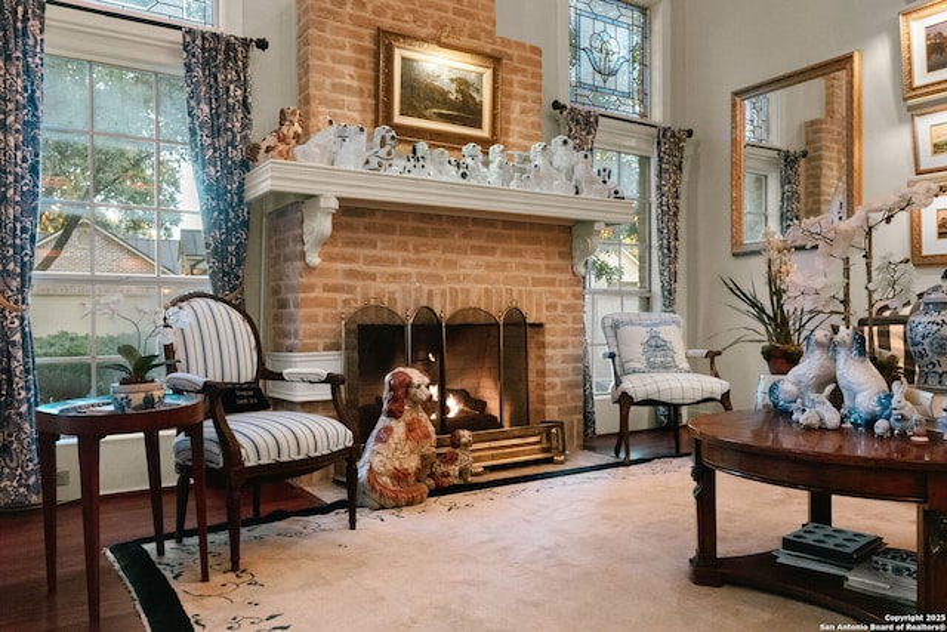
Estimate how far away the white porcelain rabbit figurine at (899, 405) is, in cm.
213.5
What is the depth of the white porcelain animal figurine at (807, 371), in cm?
249.2
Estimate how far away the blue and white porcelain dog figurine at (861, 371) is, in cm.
232.2
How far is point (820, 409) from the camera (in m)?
2.333
